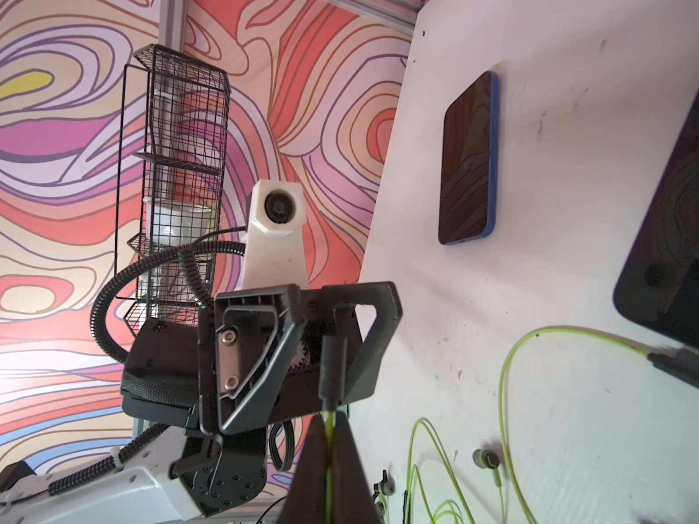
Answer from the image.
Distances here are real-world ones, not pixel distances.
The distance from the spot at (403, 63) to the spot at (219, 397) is 23.7 inches.
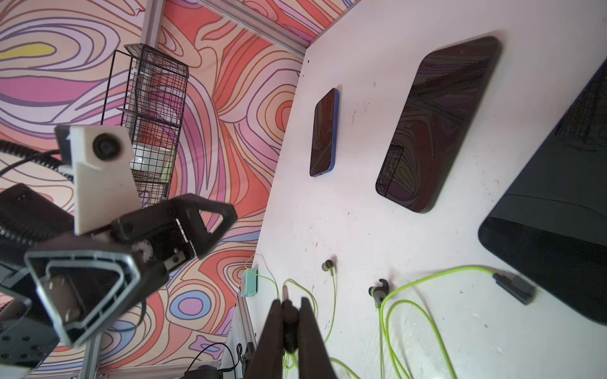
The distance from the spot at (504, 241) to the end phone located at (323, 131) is 11.9 inches.
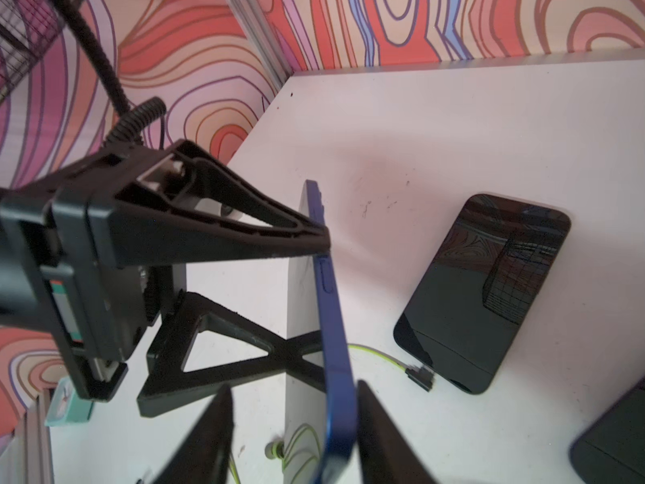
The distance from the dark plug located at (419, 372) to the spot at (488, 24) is 14.8 inches.
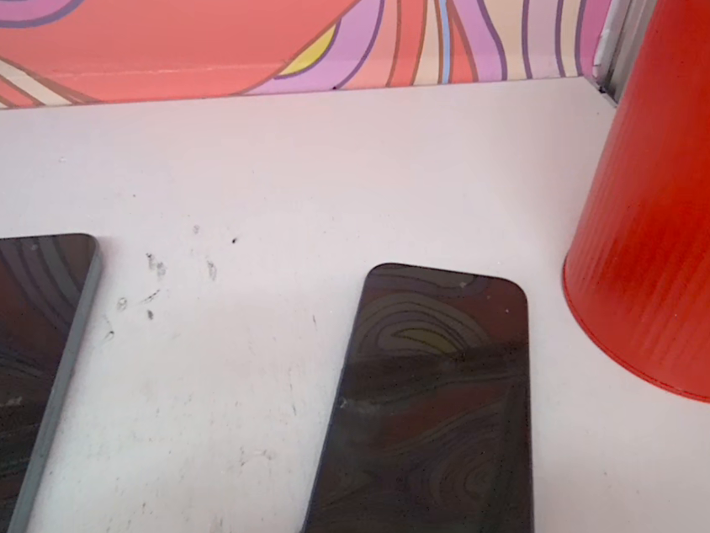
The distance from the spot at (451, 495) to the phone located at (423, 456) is 0.6 inches.
